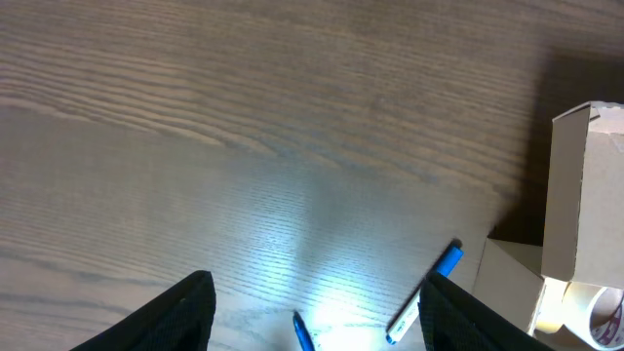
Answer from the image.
**Question:** Where should a robot be, left or right of the white tape roll at (577,313), to push it away from the side edge of the picture it's nearest?
A: right
B: left
**Answer:** A

**Question:** If I rotate the picture 270 degrees clockwise, is the gripper below or above the white tape roll at (577,313)?
A: above
B: below
**Answer:** B

